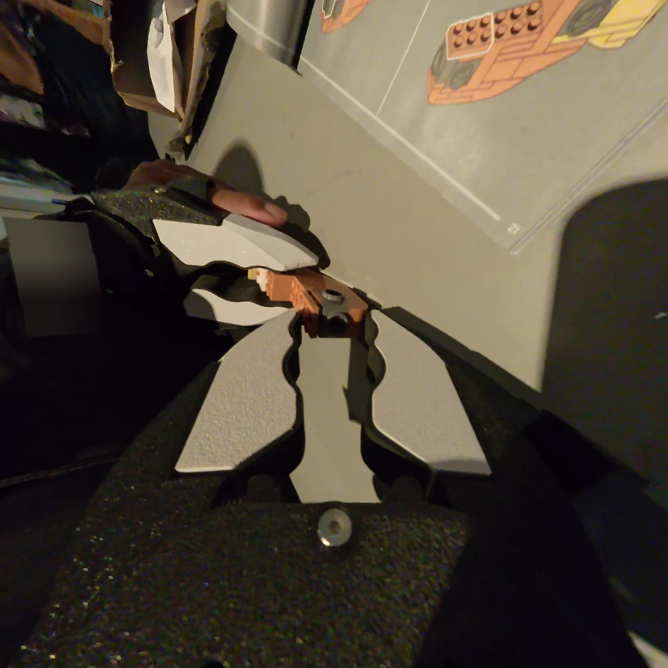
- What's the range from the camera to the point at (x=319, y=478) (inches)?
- Roughly 9 inches.
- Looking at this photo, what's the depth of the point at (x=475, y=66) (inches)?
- It's about 4 inches away.
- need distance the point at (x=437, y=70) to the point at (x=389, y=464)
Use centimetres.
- My estimate is 14 centimetres.
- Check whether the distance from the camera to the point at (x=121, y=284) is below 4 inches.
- no
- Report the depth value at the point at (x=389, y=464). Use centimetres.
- 7 centimetres, roughly.
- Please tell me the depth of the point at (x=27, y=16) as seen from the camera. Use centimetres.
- 105 centimetres from the camera.
